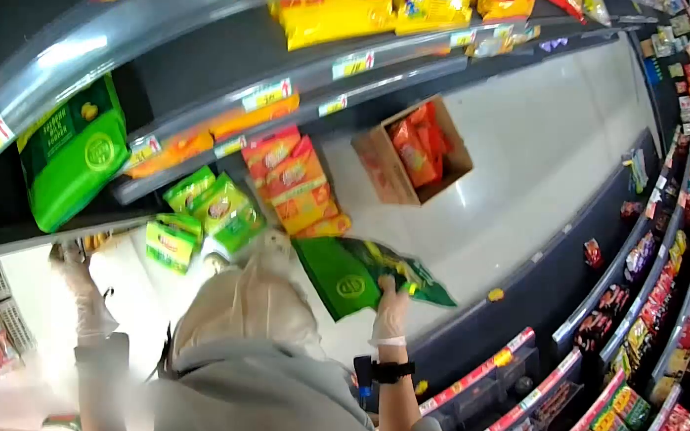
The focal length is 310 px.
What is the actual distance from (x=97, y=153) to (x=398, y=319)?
0.534 metres

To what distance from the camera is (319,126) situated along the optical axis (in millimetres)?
1190

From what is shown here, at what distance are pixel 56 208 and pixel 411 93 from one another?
1.322 m

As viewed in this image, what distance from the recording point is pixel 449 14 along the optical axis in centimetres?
48.0

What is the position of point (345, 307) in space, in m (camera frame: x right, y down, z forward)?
(0.002, 0.161, 0.515)

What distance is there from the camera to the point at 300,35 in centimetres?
42.3

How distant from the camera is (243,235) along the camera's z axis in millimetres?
1170

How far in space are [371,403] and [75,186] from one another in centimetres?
58.9

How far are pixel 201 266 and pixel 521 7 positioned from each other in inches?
55.43

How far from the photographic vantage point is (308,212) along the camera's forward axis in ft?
3.900

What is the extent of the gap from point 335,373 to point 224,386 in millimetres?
143

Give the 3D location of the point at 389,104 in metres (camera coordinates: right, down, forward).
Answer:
(0.195, -0.459, 1.209)

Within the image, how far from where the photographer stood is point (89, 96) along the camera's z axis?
1.019 ft

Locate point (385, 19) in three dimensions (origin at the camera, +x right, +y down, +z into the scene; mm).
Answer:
(79, -337, 445)

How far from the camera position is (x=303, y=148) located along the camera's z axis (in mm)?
1144

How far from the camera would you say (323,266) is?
58.3 cm

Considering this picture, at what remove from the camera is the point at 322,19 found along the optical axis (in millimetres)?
414
